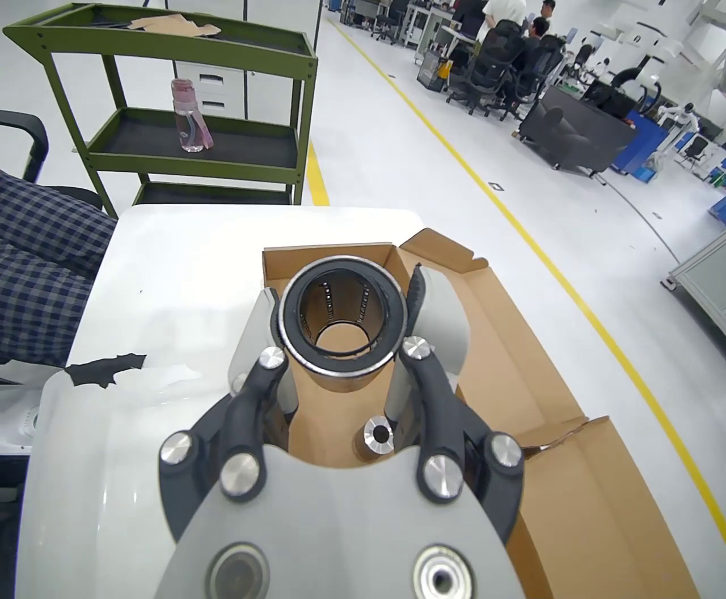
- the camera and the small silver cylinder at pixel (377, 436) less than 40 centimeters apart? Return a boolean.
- true
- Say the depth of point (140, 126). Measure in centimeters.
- Around 91.0 centimeters.
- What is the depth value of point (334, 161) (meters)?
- About 1.842 meters from the camera.
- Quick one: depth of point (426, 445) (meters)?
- About 0.064 meters.
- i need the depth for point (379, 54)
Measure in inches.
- The depth is 164.1 inches.
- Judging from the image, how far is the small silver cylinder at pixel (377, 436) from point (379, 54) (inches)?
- Around 218.0 inches, point to point.
